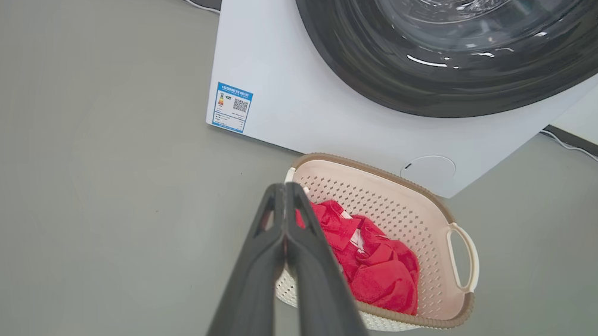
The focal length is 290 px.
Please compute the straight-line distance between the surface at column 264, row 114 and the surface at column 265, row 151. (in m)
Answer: It's about 0.103 meters.
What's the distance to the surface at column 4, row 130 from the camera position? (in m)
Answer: 0.470 meters, roughly.
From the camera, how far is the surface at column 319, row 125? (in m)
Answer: It's roughly 0.606 meters from the lens.
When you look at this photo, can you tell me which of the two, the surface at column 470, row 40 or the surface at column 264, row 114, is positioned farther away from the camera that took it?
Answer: Farther: the surface at column 264, row 114
